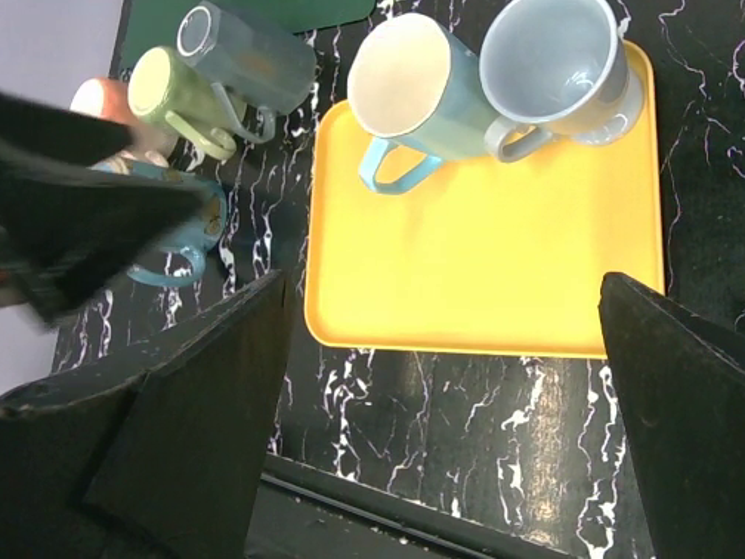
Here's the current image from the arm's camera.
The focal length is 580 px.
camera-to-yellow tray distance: 43.8 cm.
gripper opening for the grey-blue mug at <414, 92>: 8.3 cm.
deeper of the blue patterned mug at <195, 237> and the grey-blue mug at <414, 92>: The blue patterned mug.
